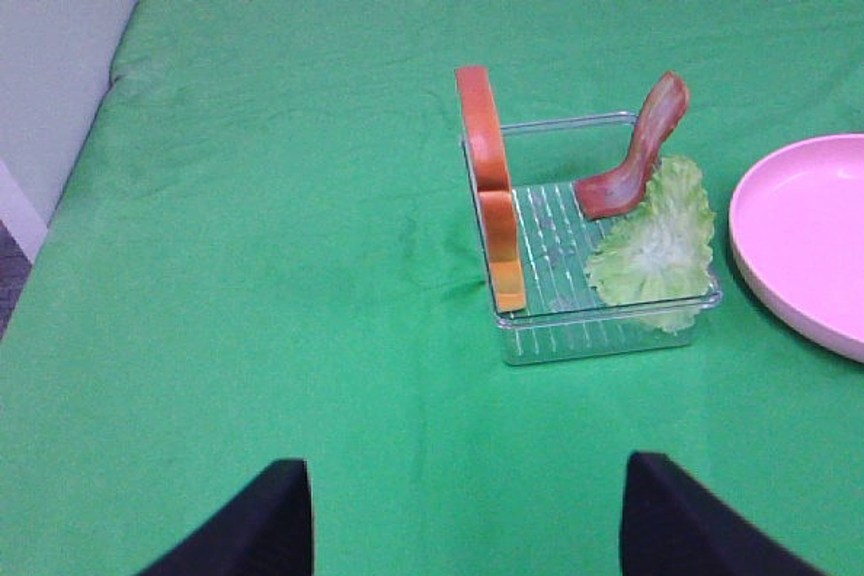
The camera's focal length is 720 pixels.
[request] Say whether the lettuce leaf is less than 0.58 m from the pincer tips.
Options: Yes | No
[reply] Yes
